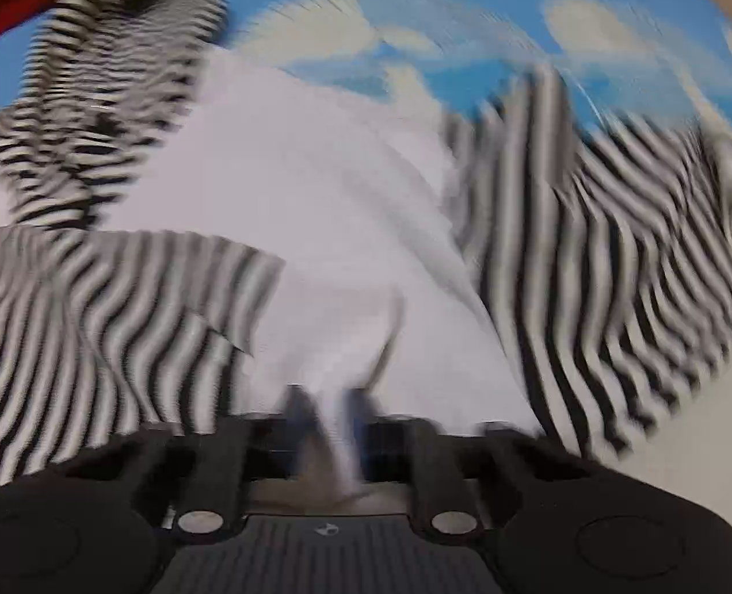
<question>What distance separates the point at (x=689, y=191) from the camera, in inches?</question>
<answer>8.2 inches</answer>
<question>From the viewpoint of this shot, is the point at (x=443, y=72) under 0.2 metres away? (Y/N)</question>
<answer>N</answer>
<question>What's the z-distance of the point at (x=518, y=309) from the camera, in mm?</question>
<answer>187 millimetres</answer>
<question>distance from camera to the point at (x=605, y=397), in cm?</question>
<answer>17.8 centimetres</answer>
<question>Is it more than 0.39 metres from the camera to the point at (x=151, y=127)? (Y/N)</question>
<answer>N</answer>
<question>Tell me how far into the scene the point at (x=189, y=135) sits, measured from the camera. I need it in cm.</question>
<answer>26.0 centimetres</answer>
